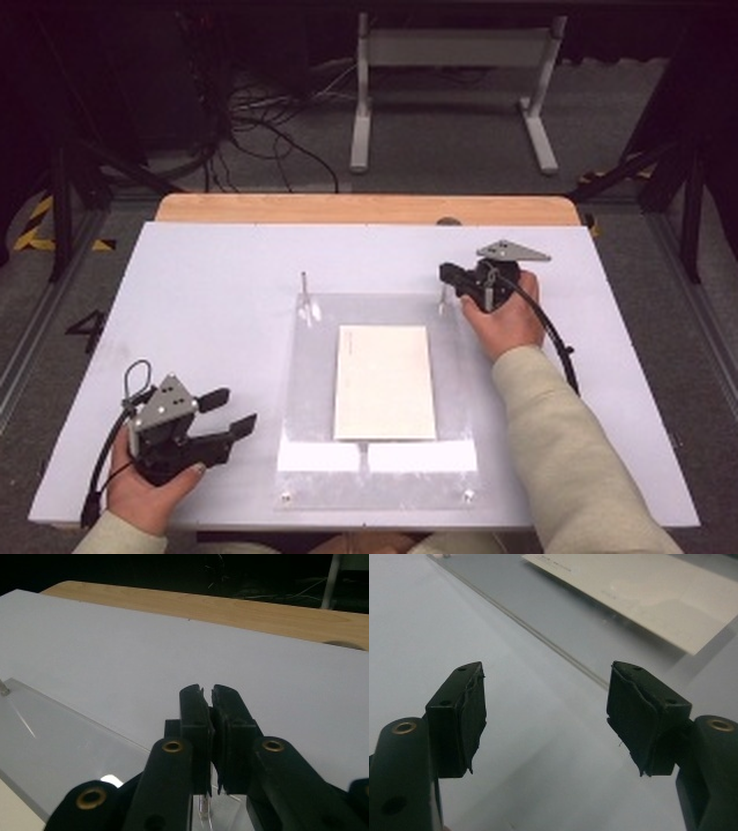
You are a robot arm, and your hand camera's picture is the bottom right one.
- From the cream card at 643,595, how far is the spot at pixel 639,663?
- 9.4 cm.
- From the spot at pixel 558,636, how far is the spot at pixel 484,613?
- 6.3 cm.
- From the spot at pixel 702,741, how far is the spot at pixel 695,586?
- 26.2 cm.
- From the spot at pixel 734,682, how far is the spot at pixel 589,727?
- 12.4 cm.
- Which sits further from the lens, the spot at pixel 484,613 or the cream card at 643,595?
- The cream card at 643,595.
